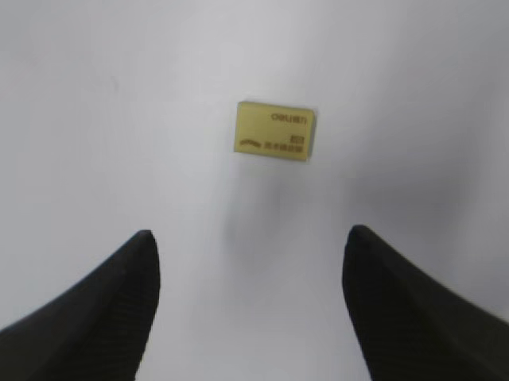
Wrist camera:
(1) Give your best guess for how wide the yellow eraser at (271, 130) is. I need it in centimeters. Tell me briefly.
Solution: The yellow eraser at (271, 130) is roughly 2.1 cm across.
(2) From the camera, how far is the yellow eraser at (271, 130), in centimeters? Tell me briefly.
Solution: The depth of the yellow eraser at (271, 130) is 16.0 cm.
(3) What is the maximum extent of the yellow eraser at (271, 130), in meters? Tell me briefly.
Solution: Tip to tip, the yellow eraser at (271, 130) measures about 0.031 m.
